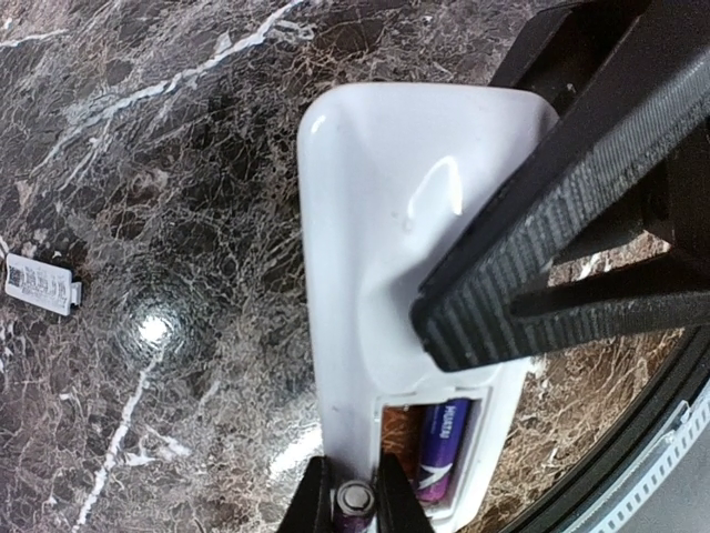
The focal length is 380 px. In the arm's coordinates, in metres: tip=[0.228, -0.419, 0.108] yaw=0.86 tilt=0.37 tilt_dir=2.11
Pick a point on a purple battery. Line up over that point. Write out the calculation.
Purple battery: pixel (445, 419)
Spot straight below the gripper: (329, 366)
Gap right in the image ≈ 0.019 m
Gap up in the image ≈ 0.020 m (as if seen from straight overhead; perspective puts the point's pixel below the landing spot)
Image right, in the arm's axes = (cos(yaw), sin(yaw)) = (cos(0.86), sin(0.86)) = (0.652, 0.758)
Image up, in the arm's axes = (-sin(yaw), cos(yaw)) = (-0.758, 0.652)
Move = gap right · image right + gap up · image up = 0.019 · (0.652, 0.758) + 0.020 · (-0.758, 0.652) = (-0.003, 0.027) m
Target = tip + move = (0.228, -0.419) + (-0.003, 0.027) = (0.225, -0.392) m
Distance to move = √((-0.003)² + 0.027²) = 0.027 m
Lined up before moving (within 0.02 m)? 0.027 ≥ 0.02, so no
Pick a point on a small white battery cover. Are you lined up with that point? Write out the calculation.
Small white battery cover: pixel (38, 283)
Spot straight below the gripper: (329, 366)
Gap right in the image ≈ -0.158 m
Gap up in the image ≈ 0.044 m
Image right, in the arm's axes = (cos(yaw), sin(yaw)) = (cos(0.86), sin(0.86)) = (0.652, 0.758)
Image up, in the arm's axes = (-sin(yaw), cos(yaw)) = (-0.758, 0.652)
Move = gap right · image right + gap up · image up = -0.158 · (0.652, 0.758) + 0.044 · (-0.758, 0.652) = (-0.136, -0.091) m
Target = tip + move = (0.228, -0.419) + (-0.136, -0.091) = (0.092, -0.510) m
Distance to move = √((-0.136)² + (-0.091)²) = 0.164 m
Lined up (within 0.02 m)? 0.164 ≥ 0.02, so no
